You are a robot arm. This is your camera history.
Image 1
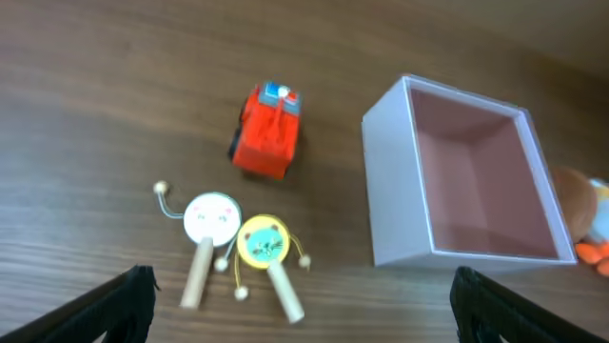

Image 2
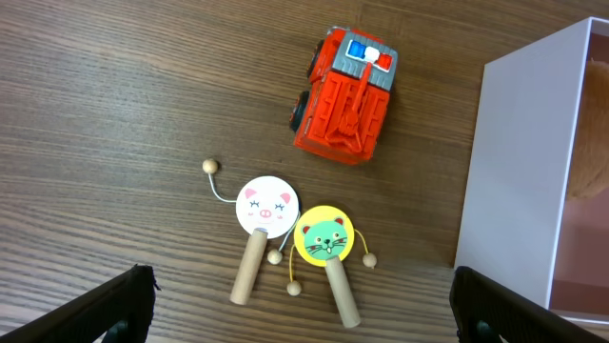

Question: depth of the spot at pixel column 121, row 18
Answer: 9.5 inches

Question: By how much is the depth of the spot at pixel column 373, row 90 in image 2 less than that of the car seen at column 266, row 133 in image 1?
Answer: 2.9 inches

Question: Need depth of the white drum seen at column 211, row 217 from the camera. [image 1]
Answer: 11.2 inches

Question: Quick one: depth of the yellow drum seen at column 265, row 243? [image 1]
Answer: 11.4 inches

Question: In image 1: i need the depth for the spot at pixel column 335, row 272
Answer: 12.4 inches

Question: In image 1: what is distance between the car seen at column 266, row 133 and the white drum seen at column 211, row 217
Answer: 3.6 inches

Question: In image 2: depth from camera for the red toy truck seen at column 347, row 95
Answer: 7.7 inches

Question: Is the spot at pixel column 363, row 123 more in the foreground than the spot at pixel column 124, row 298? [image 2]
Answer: no

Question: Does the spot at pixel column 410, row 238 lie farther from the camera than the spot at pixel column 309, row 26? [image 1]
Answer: no

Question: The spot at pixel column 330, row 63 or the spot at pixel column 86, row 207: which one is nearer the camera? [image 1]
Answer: the spot at pixel column 86, row 207

